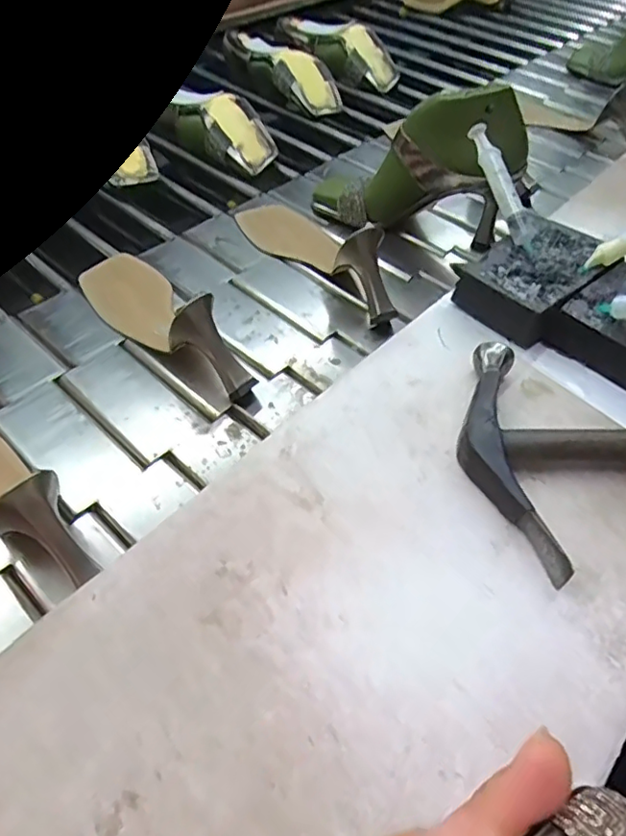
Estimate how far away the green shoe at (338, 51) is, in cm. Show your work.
Opposite edges: (293, 17), (386, 93)
Actual span across the line of sight ≈ 19.3 cm
Span in the image = √((386 − 293)² + (93 − 17)²) = 120 px
Focal length ≈ 590 px
Depth = focal length × actual span ÷ span in the image = 590 × 19.3 ÷ 120 = 94.9 cm
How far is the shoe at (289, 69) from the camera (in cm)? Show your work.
Opposite edges: (223, 48), (342, 102)
Actual span across the line of sight ≈ 19.1 cm
Span in the image = √((342 − 223)² + (102 − 48)²) = 131 px
Depth = focal length × actual span ÷ span in the image = 590 × 19.1 ÷ 131 = 86.0 cm
